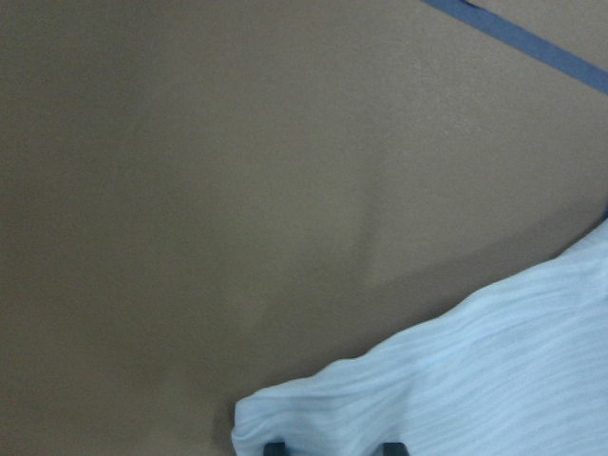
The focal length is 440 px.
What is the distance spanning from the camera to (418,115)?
0.176 metres

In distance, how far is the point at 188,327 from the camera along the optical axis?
15.4cm

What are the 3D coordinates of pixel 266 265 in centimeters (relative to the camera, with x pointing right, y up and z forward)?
(-1.4, -1.3, 16.1)

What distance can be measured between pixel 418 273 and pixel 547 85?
0.328ft

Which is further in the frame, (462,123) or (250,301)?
(462,123)

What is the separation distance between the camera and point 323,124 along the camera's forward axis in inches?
6.61

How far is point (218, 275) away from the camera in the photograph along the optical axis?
0.515 feet

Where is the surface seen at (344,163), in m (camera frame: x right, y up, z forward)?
(0.015, 0.026, 0.169)

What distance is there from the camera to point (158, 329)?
0.499 feet

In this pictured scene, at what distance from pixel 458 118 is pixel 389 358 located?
0.326ft

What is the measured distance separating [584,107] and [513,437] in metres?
0.142

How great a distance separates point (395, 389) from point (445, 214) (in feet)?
0.230

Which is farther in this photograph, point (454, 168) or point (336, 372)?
point (454, 168)

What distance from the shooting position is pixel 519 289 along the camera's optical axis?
6.70 inches

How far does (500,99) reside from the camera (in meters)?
0.184

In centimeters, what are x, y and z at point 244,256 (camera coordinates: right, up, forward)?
(-2.2, -1.0, 15.9)

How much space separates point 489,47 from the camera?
183mm

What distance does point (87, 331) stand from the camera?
0.484 ft

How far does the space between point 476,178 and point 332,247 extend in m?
0.067

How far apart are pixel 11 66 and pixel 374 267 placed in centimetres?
14.4
